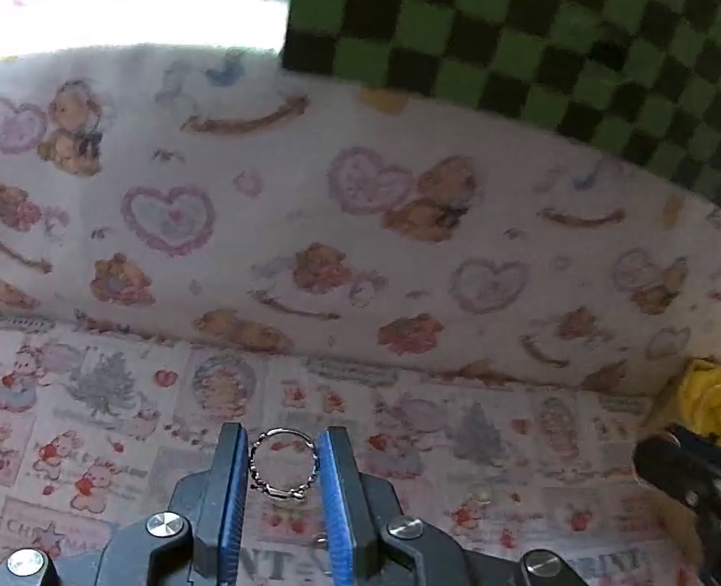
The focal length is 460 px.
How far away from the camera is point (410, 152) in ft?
0.482

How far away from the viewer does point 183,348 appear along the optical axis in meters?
0.202

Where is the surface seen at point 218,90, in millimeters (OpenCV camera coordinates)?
(-42, -64, 128)

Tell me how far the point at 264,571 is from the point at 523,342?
6.19 inches

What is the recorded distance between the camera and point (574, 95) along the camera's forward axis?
0.365 ft

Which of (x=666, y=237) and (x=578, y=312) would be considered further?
(x=578, y=312)

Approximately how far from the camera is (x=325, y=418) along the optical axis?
192 mm

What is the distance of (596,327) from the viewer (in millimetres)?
212

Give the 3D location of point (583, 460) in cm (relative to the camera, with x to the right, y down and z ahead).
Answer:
(12.2, 8.4, 21.2)

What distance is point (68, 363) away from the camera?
178mm

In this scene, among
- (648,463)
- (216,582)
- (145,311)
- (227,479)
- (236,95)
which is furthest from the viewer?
(145,311)

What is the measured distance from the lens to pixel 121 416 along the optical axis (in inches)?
6.59

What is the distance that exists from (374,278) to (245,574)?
12.2 centimetres

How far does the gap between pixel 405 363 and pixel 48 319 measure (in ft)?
0.593

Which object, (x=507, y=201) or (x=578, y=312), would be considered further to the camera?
(x=578, y=312)

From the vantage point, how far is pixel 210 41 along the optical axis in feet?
0.396

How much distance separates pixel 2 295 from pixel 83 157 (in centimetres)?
10.1

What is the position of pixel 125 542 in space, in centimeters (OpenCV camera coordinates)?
(-3.9, 4.3, 6.3)

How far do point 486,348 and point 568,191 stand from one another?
0.091 meters

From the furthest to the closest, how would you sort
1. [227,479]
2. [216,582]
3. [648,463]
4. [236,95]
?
[648,463] → [236,95] → [227,479] → [216,582]

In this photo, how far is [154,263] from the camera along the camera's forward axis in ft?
0.561

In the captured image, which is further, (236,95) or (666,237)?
(666,237)

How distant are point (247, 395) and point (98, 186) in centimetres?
10.8
